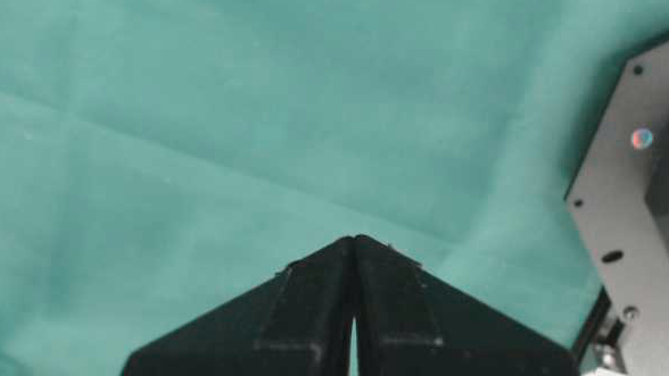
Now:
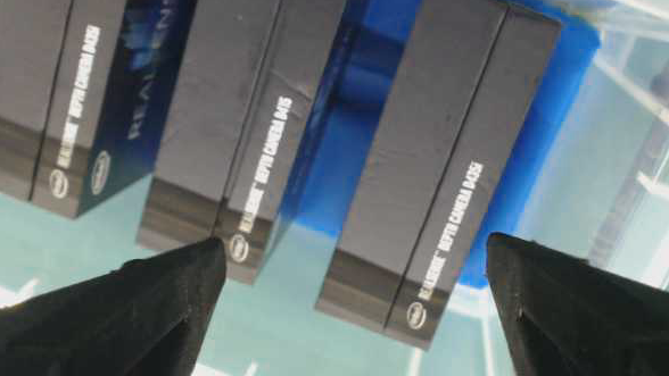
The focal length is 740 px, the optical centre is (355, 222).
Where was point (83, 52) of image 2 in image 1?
out of view
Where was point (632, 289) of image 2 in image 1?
on the gripper
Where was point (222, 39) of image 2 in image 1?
out of view
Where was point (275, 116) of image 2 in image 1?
out of view
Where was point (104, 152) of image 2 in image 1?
out of view
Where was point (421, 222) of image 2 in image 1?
out of view
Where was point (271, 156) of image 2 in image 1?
out of view
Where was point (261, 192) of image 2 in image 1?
out of view
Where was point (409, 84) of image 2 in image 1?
out of view
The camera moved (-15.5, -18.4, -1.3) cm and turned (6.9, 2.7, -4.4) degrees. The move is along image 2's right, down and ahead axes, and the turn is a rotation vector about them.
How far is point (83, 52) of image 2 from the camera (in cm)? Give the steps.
Match in image 1: out of view, so can't triangulate
Depth by eye: about 30.6 cm
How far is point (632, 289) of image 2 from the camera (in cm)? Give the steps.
Match in image 1: it moves with the camera, so can't triangulate
Depth by eye: about 11.4 cm
